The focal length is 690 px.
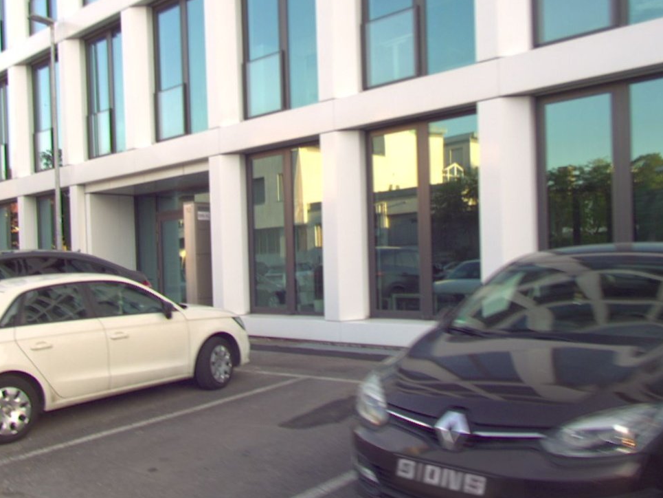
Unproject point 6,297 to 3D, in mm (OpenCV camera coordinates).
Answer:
(-2995, 435, 6038)

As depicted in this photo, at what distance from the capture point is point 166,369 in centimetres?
704

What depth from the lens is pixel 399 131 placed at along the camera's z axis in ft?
34.4

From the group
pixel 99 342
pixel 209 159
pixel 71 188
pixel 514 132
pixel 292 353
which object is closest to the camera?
pixel 99 342

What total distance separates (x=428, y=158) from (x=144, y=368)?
530cm

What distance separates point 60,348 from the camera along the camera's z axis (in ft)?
20.1

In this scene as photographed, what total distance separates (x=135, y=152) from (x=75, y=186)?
2.51 m

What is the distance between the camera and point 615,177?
8.63 m

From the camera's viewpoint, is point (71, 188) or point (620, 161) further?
point (71, 188)

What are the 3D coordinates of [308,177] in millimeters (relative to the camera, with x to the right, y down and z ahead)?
(-1579, -4415, 43830)

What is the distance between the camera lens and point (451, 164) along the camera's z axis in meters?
57.4

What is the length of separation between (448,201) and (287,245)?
17871 mm

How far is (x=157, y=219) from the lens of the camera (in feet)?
56.7

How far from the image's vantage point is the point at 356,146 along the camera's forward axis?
1073 cm

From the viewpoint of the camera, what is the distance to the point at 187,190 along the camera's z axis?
15.3m

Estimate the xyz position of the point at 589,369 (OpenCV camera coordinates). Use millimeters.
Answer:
(1255, 577, 3500)

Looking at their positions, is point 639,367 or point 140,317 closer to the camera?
point 639,367

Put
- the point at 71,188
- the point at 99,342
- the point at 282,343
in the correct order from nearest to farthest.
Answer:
the point at 99,342
the point at 282,343
the point at 71,188

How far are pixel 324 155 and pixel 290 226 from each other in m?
1.55

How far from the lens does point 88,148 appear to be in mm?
15940

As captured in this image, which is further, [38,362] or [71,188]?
[71,188]

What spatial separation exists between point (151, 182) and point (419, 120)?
6402 millimetres

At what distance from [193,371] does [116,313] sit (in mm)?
1112
